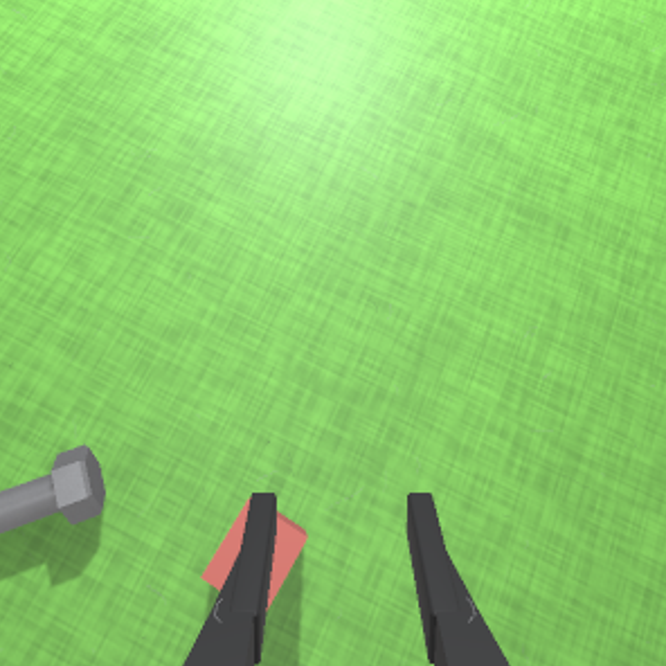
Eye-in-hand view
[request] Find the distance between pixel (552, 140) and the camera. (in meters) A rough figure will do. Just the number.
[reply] 0.35
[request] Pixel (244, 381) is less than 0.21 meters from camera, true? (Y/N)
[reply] N.
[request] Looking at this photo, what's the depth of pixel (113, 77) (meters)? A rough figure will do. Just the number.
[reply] 0.34
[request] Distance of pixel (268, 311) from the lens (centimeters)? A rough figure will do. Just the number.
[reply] 32
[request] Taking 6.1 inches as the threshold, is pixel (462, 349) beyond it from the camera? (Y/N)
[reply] Y.
